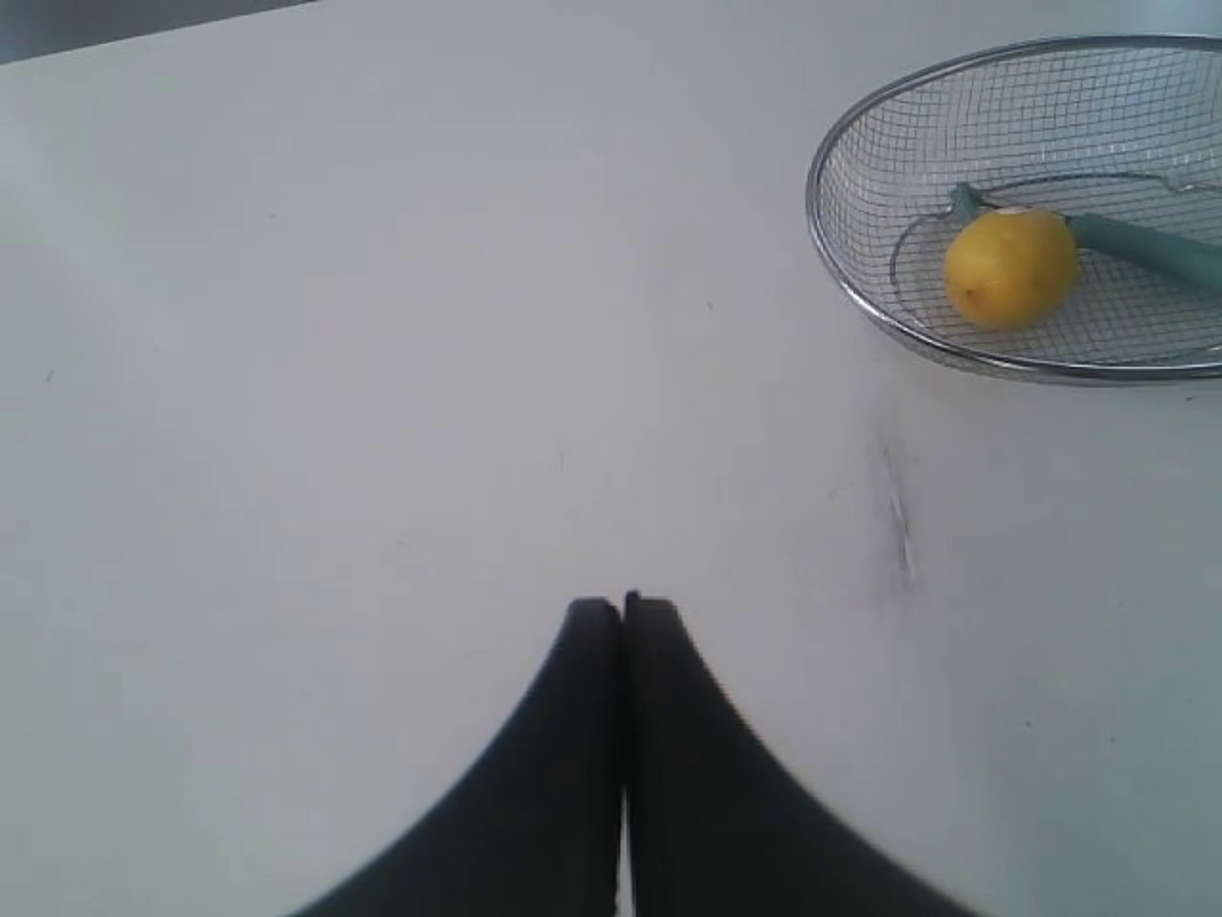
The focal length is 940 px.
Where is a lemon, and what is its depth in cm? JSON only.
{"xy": [1012, 266], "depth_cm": 43.8}
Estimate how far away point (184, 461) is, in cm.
48.7
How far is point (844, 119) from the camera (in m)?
0.485
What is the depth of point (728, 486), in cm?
45.5
